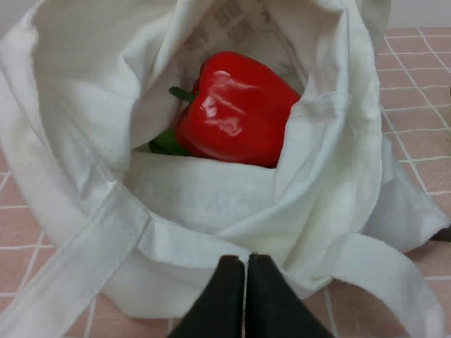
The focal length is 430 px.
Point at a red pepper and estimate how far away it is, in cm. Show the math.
Pixel: (235, 111)
Opposite edges: (211, 158), (246, 56)
Apparent span = √((246 − 211)² + (158 − 56)²) = 108 px
Real span ≈ 6.6 cm
Distance = focal length × real span ÷ apparent span = 430 × 6.6 ÷ 108 = 26.3 cm
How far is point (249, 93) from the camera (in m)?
0.262
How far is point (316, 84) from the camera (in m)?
0.251
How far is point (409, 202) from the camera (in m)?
0.275
